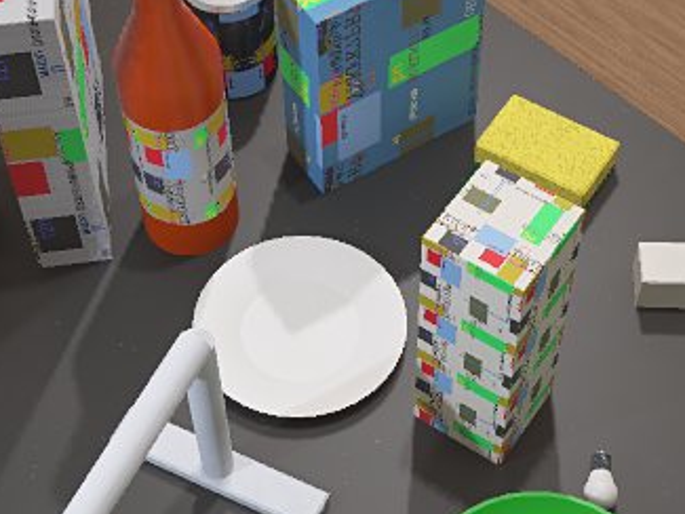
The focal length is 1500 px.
**Say which is nearer to the lens: the surface at [664, 70] or the block near [669, 274].**
the block near [669, 274]

**Depth reading at the box near [382, 43]?**
110.2 cm

**Which object lies further away from the lens, the surface at [614, 186] or the surface at [213, 456]?**
the surface at [614, 186]

**The surface at [30, 135] or the surface at [553, 123], which one's closer?**
the surface at [30, 135]

**So how far away from us is the surface at [11, 167] in this picture?**
106.4 cm

**Would you say the surface at [87, 95] sits under 80 cm away from the camera? Write 1 for yes and 0 for no.**
0

